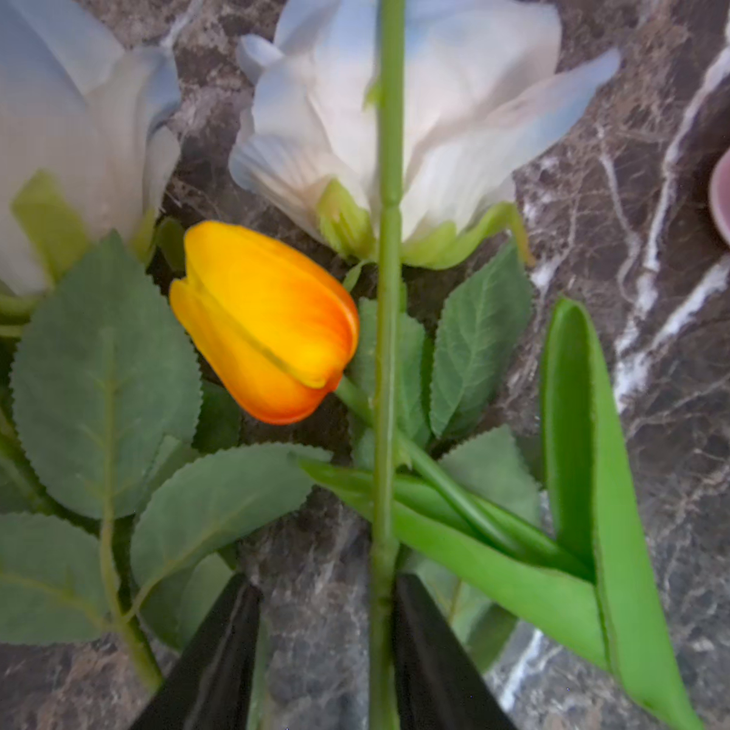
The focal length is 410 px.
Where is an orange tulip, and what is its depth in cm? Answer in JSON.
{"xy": [267, 312], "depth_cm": 8.1}
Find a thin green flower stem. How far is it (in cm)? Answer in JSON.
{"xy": [393, 216], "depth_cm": 8.5}
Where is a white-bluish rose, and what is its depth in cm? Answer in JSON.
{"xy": [490, 104], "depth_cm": 8.2}
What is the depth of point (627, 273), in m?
0.129
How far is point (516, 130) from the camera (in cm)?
8.3
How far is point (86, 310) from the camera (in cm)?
9.2
